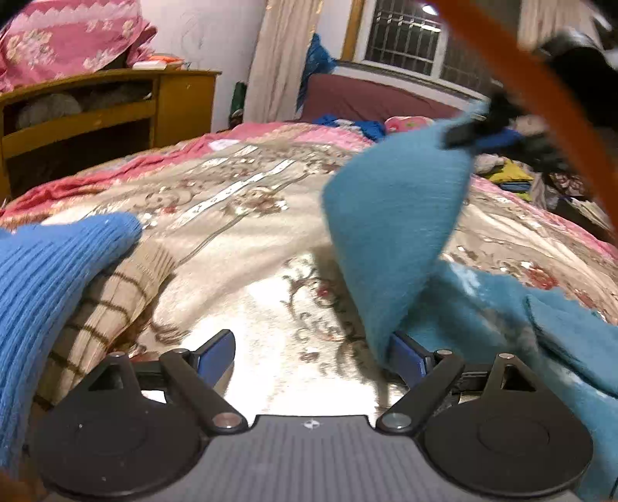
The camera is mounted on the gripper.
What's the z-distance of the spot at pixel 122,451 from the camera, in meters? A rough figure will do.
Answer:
That's 0.04 m.
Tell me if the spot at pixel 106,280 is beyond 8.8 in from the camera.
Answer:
No.
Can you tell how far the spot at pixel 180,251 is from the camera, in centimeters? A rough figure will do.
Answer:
I'd say 24 cm.
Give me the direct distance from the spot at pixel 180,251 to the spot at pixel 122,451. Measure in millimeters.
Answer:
They're about 221 mm apart.
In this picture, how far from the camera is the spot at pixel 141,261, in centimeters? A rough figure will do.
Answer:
Maybe 17 cm.
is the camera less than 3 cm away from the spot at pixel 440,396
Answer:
No.
